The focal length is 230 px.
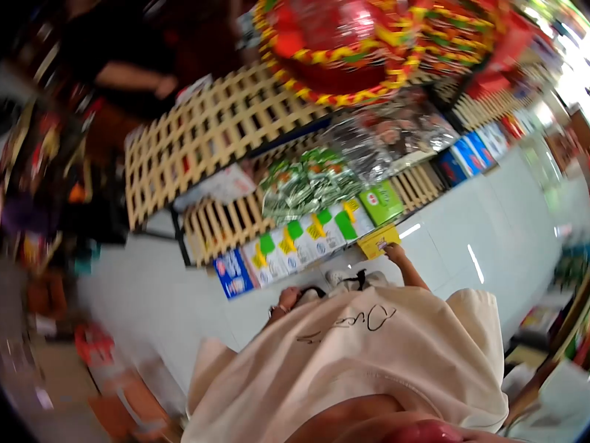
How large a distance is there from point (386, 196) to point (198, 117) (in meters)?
0.76

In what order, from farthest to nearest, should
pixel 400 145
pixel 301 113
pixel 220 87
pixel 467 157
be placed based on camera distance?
pixel 467 157 > pixel 400 145 > pixel 220 87 > pixel 301 113

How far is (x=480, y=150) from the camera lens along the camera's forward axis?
801 millimetres

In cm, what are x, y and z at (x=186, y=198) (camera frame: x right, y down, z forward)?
(-43.9, -9.2, 83.2)

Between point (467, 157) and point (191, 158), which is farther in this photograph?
point (467, 157)

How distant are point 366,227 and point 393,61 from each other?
0.73 meters

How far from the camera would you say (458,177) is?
889mm

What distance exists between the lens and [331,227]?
0.93 metres

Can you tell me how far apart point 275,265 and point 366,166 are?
0.54 metres

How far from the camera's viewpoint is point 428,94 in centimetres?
75.4

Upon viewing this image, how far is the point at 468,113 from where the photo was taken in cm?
74.0

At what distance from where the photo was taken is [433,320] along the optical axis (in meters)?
0.22

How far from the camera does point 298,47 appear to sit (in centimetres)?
30.0

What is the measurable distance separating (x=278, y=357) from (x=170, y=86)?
1.09 metres

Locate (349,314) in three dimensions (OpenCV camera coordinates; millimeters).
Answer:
(74, 129, 290)

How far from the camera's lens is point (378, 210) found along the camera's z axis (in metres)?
0.88

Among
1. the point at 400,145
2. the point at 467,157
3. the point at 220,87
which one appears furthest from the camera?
the point at 467,157

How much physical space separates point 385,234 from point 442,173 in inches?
18.33

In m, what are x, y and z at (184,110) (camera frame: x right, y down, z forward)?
(-0.334, -0.328, 0.557)

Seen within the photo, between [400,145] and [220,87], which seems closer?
[220,87]

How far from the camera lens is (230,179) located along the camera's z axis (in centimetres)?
68.0

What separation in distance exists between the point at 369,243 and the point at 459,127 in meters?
0.78
